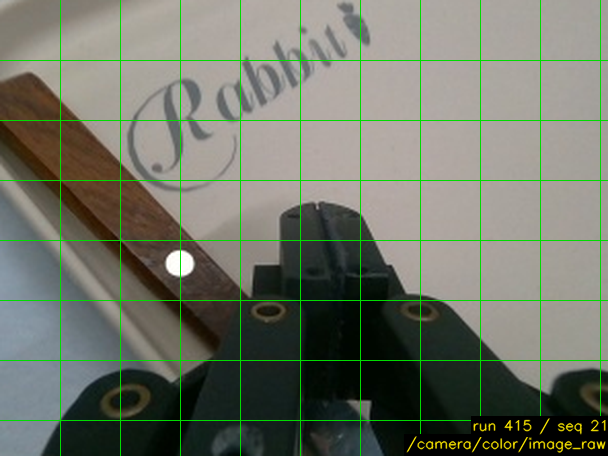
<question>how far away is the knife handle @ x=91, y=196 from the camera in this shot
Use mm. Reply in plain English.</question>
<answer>The z-distance from the camera to the knife handle @ x=91, y=196 is 95 millimetres.</answer>
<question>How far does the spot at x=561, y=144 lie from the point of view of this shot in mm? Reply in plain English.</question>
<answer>The spot at x=561, y=144 lies at roughly 165 millimetres from the camera.</answer>
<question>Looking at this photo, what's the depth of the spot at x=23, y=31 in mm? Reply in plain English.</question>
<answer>In this image, the depth of the spot at x=23, y=31 is roughly 113 millimetres.</answer>
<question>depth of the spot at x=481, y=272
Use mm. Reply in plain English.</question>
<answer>The spot at x=481, y=272 lies at roughly 132 millimetres from the camera.</answer>
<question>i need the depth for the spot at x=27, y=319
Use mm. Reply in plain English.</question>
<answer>The depth of the spot at x=27, y=319 is 92 millimetres.</answer>
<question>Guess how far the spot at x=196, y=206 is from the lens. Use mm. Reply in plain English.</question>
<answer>Seen from the camera, the spot at x=196, y=206 lies at a depth of 114 millimetres.</answer>
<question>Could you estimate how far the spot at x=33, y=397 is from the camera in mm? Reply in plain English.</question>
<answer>Measured from the camera, the spot at x=33, y=397 is 87 millimetres away.</answer>
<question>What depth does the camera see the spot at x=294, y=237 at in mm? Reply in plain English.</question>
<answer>Relative to the camera, the spot at x=294, y=237 sits at a depth of 89 millimetres.</answer>
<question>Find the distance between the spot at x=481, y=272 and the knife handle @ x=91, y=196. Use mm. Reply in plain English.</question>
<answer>A straight line from the spot at x=481, y=272 to the knife handle @ x=91, y=196 would be 106 millimetres long.</answer>
